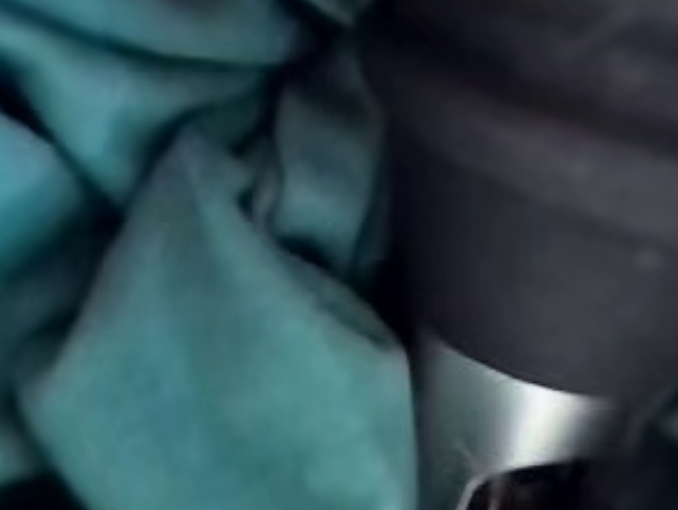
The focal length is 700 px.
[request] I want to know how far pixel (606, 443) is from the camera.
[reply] ~70 mm
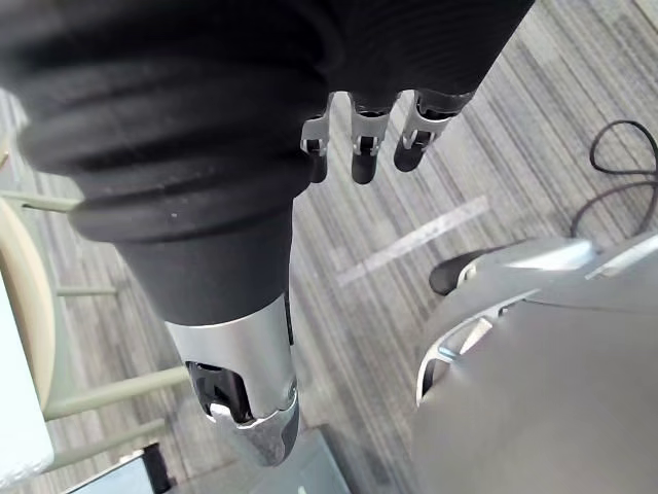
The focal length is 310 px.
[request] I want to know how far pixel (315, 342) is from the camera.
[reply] ~688 mm
